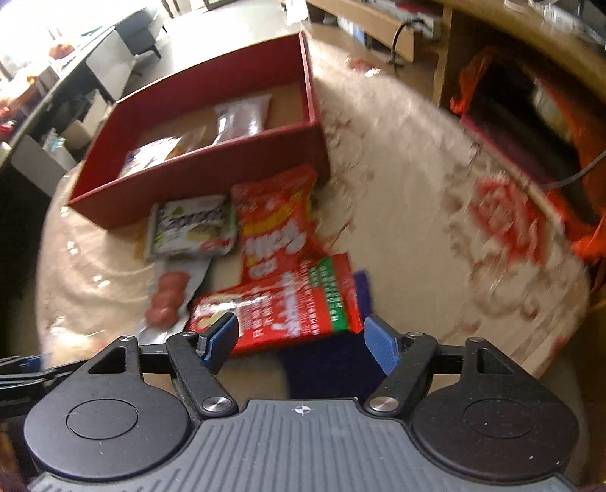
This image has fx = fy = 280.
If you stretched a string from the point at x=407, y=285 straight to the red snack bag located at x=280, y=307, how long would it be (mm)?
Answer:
92 millimeters
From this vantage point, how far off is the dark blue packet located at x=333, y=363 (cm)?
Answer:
17.7 centimeters
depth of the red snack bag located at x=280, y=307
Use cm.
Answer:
18.3 centimeters
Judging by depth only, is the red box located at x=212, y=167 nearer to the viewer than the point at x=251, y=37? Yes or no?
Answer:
yes
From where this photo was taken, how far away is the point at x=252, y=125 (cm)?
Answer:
25.6 centimeters
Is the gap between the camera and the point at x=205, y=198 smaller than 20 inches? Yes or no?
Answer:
yes
